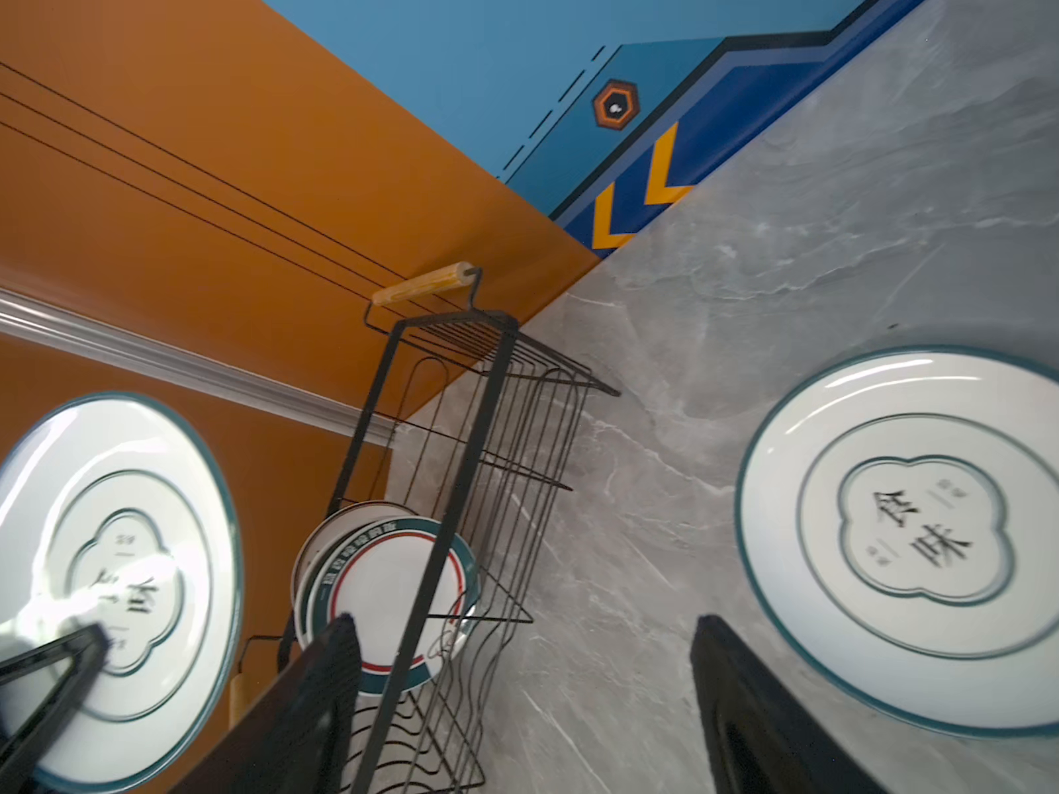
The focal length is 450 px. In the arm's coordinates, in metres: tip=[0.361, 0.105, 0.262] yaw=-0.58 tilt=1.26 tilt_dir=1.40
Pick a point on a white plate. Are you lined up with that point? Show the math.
White plate: pixel (960, 519)
Going straight down, the gripper lands at: (905, 674)
Gap right in the picture: about 0.050 m
Gap up in the picture: about 0.063 m
Picture right, in the arm's axes = (cos(yaw), sin(yaw)) = (cos(-0.58), sin(-0.58)) = (0.836, -0.548)
Picture up, in the arm's axes = (-sin(yaw), cos(yaw)) = (0.548, 0.836)
Move = gap right * picture right + gap up * picture up = 0.050 * (0.836, -0.548) + 0.063 * (0.548, 0.836) = (0.076, 0.025) m
New position = tip + move = (0.361, 0.105) + (0.076, 0.025) = (0.437, 0.130) m
Distance to move = sqrt(0.076^2 + 0.025^2) = 0.080 m
Lined up (within 0.02 m)? 0.080 >= 0.02, so no
